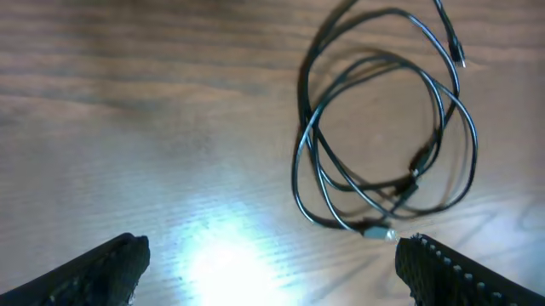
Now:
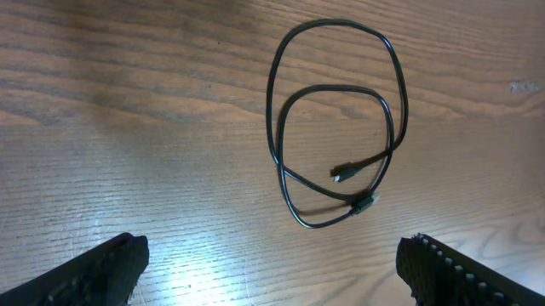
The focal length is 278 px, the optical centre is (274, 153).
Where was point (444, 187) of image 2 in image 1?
[468, 152]
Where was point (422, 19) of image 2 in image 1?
out of view
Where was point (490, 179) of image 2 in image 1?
[527, 139]
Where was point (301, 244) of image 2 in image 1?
[300, 228]
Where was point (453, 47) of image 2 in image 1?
out of view
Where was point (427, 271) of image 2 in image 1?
on the gripper
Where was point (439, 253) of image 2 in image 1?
on the gripper
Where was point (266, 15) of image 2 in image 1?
out of view
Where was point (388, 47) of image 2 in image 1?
out of view
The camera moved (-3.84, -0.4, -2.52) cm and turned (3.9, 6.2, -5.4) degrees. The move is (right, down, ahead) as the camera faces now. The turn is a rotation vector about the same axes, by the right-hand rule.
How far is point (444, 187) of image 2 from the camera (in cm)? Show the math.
In image 1: (468, 152)
Lens distortion: small
With the camera's turn undone = (468, 152) rotated by (-3.9, -6.2, 5.4) degrees = (425, 186)
Parallax in x = 425 − 444 = -19 px
Pixels from centre = 425 − 274 = 151 px
Depth = (focal length × move right − pixels from centre × move ahead) / parallax = (278 × (-3.84) − 151 × (-2.52)) / (-19) = (-1067.52 − (-380.52)) / (-19) = -687 / (-19) = 36.2 cm
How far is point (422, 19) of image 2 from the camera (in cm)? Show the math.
In image 1: out of view, so can't triangulate
Depth by eye ≈ 30.8 cm
